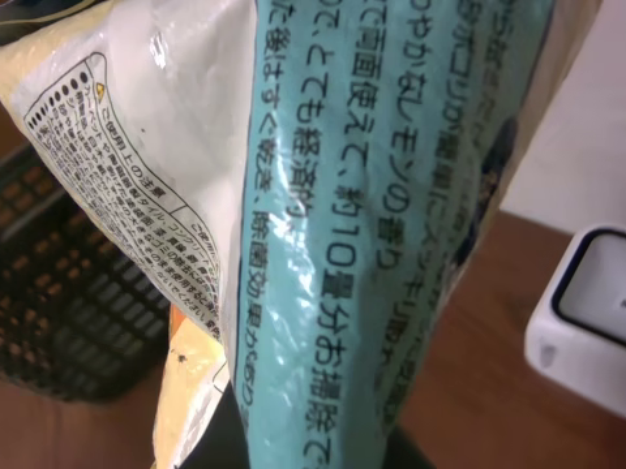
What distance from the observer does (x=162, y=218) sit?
101mm

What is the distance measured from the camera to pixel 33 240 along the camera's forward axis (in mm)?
388

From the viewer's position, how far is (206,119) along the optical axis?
8.3 cm

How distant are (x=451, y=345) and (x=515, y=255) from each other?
0.414 feet

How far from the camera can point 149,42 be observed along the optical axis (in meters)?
0.085

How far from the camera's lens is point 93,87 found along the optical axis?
3.74 inches

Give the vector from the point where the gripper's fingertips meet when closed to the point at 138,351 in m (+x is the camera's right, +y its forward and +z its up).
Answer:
(-0.220, 0.441, -0.117)

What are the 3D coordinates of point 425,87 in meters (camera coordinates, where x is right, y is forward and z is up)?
(0.014, 0.055, 0.019)

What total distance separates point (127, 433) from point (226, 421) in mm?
540

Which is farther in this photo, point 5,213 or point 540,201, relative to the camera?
point 5,213

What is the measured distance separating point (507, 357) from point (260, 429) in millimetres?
393

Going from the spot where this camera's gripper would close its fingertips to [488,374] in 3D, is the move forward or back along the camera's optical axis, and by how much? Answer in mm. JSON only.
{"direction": "forward", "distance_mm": 300}

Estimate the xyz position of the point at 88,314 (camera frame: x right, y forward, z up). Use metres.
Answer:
(-0.257, 0.467, -0.092)

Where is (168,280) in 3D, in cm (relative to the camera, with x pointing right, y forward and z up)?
(-3.9, 11.1, -1.2)

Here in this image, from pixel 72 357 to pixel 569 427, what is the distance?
506mm

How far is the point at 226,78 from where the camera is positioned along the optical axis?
0.077 metres

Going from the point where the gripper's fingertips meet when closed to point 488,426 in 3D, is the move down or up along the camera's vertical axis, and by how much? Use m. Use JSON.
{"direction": "down", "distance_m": 0.128}

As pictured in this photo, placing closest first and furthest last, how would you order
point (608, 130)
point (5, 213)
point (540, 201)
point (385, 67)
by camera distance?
point (385, 67) → point (608, 130) → point (540, 201) → point (5, 213)

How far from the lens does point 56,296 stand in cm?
43.5

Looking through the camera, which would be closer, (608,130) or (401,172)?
(401,172)

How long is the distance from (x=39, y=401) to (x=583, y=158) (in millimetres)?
761

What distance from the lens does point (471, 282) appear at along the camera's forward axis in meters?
0.467

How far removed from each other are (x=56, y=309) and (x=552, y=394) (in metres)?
0.487

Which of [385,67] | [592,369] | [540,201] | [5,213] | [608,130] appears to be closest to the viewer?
[385,67]

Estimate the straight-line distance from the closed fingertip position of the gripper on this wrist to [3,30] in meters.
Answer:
0.123

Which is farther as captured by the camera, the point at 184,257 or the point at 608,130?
the point at 608,130

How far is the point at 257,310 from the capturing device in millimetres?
61
